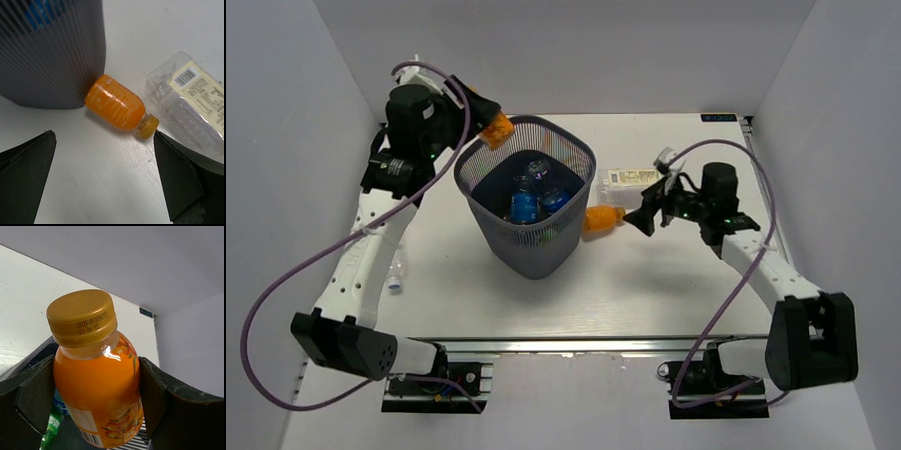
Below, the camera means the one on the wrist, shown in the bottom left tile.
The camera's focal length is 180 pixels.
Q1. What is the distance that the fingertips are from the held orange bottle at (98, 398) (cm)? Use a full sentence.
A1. The gap between the jaw tips and the held orange bottle at (98, 398) is about 4.3 cm.

